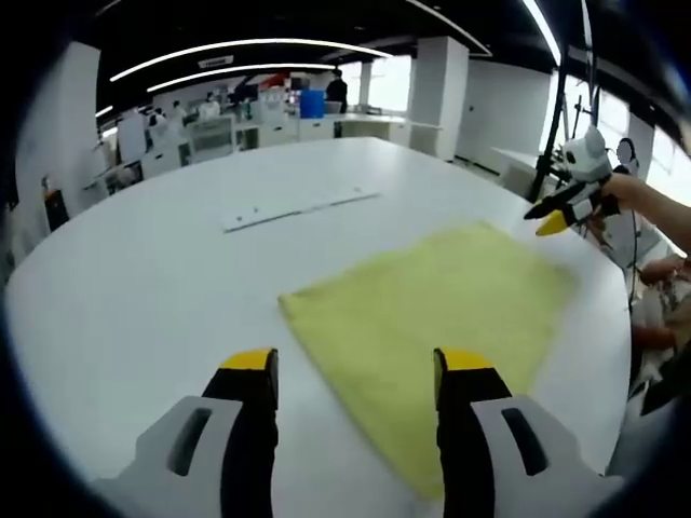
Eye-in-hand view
Say how far the spot at [432, 312] is from the spot at [391, 299]. approx. 4.2 cm
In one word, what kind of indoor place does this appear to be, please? Office
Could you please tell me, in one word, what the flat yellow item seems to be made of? Fabric
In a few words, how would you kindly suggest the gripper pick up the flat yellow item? Pinch a corner and lift gently
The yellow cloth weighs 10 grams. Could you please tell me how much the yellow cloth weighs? 10 grams
